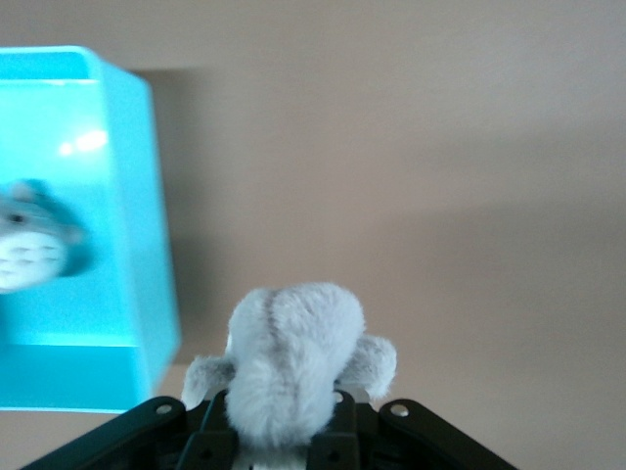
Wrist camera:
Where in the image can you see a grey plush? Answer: <294, 363>
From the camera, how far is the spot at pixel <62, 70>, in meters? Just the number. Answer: 0.332
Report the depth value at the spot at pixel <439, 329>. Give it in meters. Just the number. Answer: 0.434
